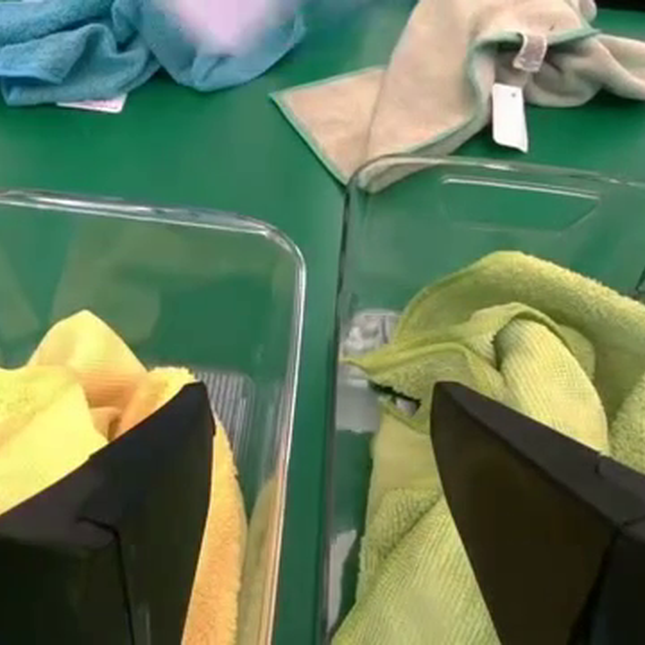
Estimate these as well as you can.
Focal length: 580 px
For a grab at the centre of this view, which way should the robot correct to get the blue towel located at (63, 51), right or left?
Left.
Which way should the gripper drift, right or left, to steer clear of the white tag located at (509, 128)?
Left.
